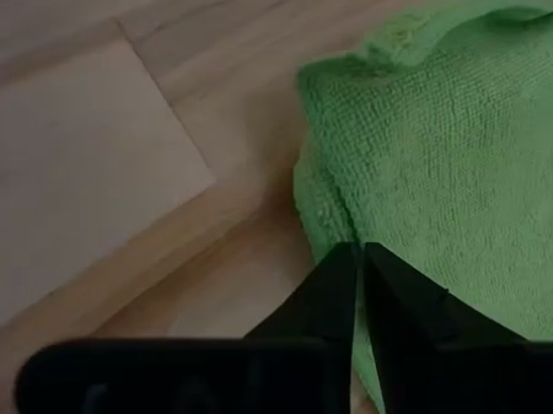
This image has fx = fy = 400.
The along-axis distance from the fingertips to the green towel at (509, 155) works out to 2.2 in.
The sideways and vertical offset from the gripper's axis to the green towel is 2.4 in right and 0.7 in up.
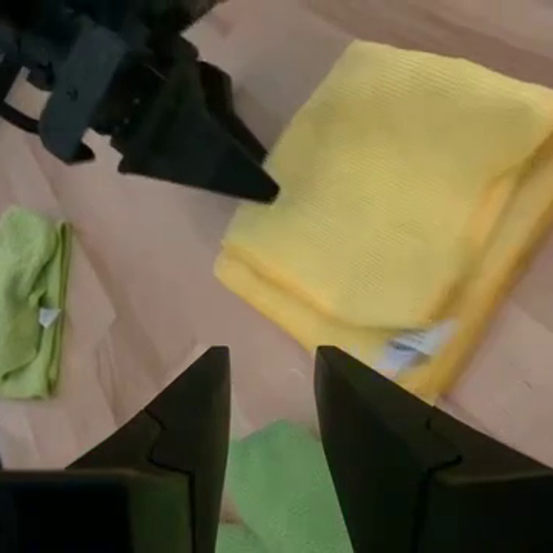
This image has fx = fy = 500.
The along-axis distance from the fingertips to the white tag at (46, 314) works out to 11.5 in.
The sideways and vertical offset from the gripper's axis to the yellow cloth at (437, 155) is 3.3 in right and 1.1 in up.
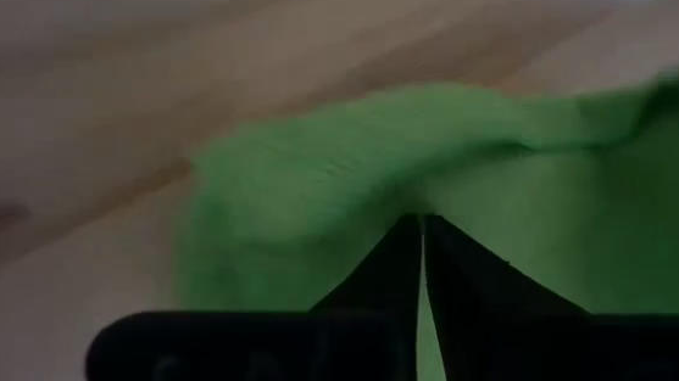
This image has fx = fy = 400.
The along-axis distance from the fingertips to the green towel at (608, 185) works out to 1.5 in.
